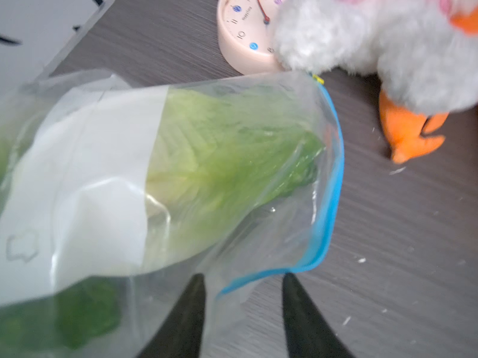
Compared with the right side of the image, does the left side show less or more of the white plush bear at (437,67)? less
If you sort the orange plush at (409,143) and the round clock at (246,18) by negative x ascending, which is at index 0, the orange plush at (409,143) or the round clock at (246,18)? the orange plush
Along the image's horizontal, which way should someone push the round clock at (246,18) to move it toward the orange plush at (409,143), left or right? right
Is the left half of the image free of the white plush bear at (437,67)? yes
